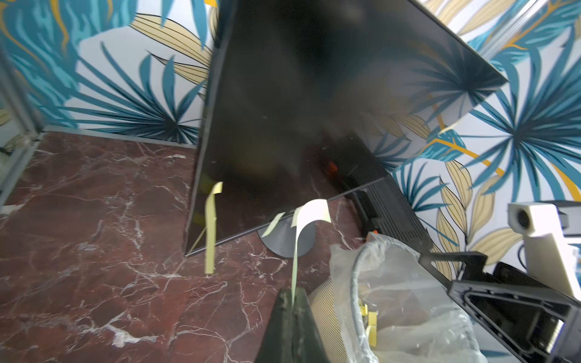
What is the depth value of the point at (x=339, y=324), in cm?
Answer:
28.7
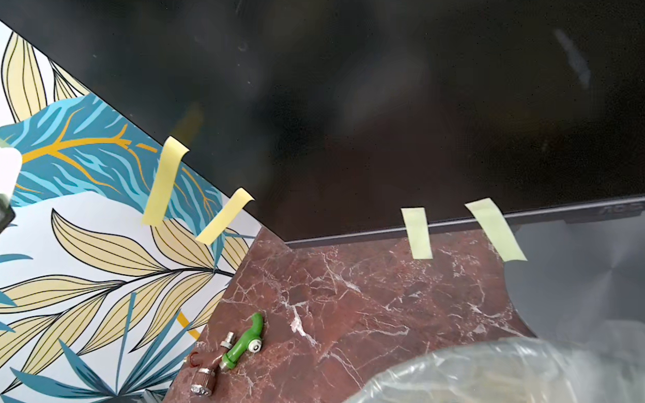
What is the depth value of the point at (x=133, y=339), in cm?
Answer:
65.7
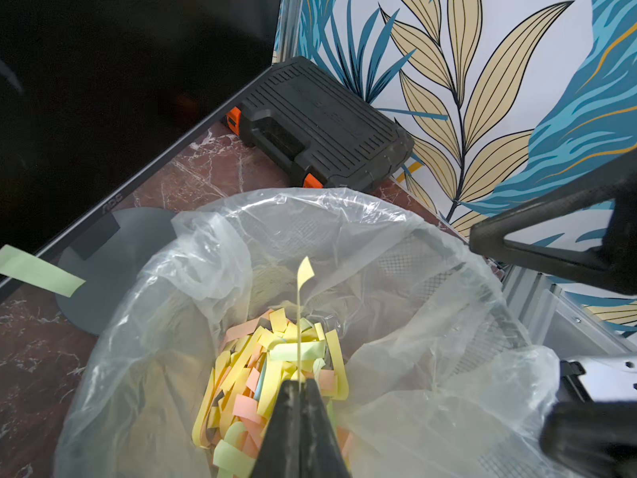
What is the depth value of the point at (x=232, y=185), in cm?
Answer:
51.3
